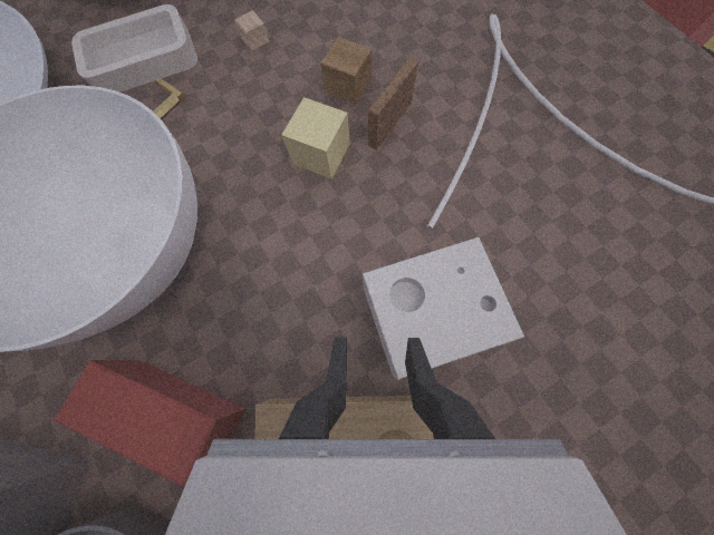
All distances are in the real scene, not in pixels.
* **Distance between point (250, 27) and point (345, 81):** 10 cm
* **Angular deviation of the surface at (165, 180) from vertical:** 41 deg
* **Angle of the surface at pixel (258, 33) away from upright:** 1 deg
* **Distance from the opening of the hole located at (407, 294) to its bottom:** 1 cm
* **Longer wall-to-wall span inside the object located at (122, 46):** 8 cm
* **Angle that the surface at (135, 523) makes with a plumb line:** 9 deg
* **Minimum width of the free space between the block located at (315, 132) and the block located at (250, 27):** 10 cm
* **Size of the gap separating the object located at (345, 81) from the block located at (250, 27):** 7 cm
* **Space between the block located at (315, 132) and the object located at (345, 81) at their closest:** 4 cm
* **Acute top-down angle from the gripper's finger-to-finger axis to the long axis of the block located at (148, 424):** 22 deg
